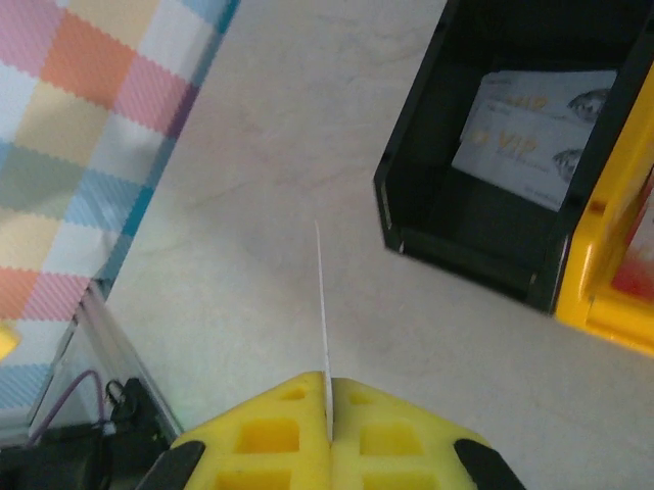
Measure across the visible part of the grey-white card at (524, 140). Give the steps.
Physical span ≈ 5.6 cm
Edges: (505, 188), (535, 113)
Span in pixels = √((535 − 505)² + (188 − 113)²) = 81 px
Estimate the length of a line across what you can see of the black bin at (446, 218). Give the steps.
Physical span ≈ 12.0 cm
Edges: (414, 82), (606, 159)
Span in pixels = √((606 − 414)² + (159 − 82)²) = 207 px
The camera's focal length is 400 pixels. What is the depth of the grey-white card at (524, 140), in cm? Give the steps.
Depth = focal length × physical span / span in pixels = 400 × 5.6 / 81 = 27.7 cm
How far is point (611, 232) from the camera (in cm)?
19.9
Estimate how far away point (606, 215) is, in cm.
18.4
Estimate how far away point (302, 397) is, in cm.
8.0
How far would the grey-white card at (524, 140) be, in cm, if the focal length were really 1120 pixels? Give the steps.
Depth = focal length × physical span / span in pixels = 1120 × 5.6 / 81 = 77.4 cm
